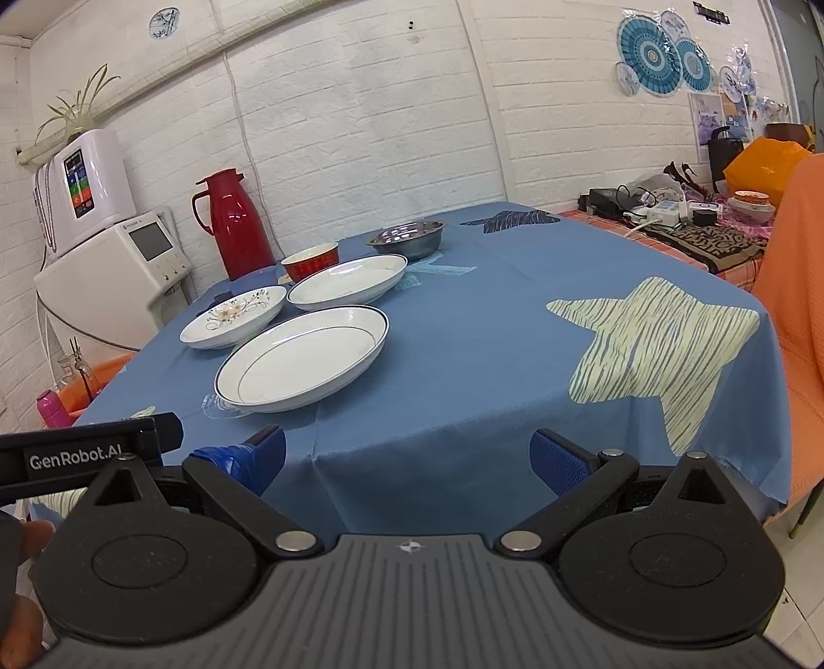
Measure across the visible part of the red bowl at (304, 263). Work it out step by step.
True size ≈ 9.6 cm
Edge pixels: (287, 271), (338, 248)
Apparent size = √((338 - 287)² + (271 - 248)²) = 56 px
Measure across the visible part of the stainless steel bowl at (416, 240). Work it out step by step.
True size ≈ 11.3 cm
Edge pixels: (375, 248), (441, 236)
Apparent size = √((441 - 375)² + (248 - 236)²) = 67 px
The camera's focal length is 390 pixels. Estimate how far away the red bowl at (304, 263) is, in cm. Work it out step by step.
Distance = focal length · true size / apparent size = 390 · 9.6 / 56 = 66.9 cm
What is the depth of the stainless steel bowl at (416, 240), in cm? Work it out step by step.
Distance = focal length · true size / apparent size = 390 · 11.3 / 67 = 65.8 cm
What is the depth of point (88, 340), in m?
0.815
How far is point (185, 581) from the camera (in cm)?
4.0
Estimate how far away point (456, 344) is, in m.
0.353
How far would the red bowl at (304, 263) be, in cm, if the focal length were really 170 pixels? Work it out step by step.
Distance = focal length · true size / apparent size = 170 · 9.6 / 56 = 29.1 cm
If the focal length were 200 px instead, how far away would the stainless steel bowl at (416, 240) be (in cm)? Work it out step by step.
Distance = focal length · true size / apparent size = 200 · 11.3 / 67 = 33.7 cm
